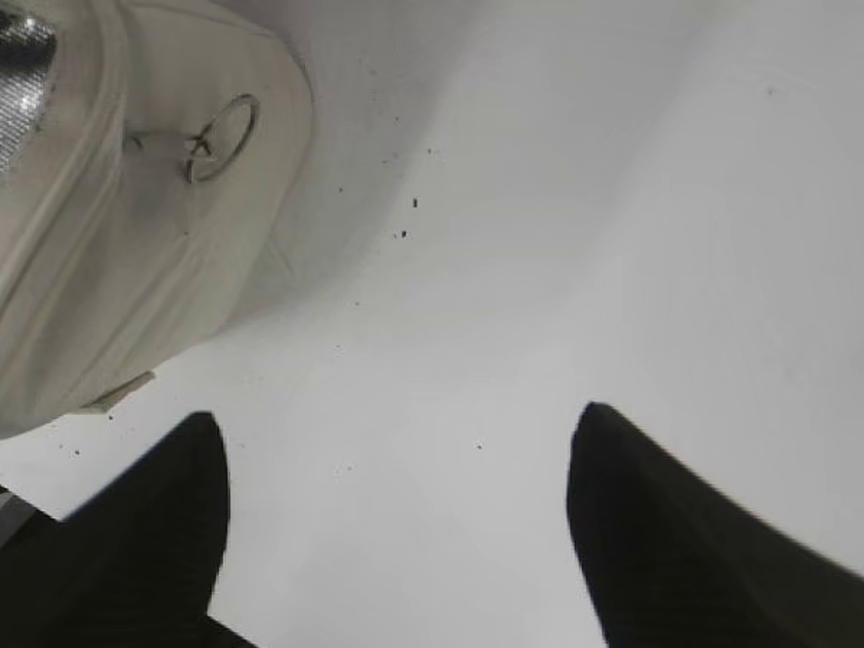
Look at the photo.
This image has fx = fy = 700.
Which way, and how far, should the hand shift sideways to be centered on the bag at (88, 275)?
My estimate is 7.7 cm to the left.
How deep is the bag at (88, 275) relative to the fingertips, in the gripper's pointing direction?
Approximately 7.0 cm.
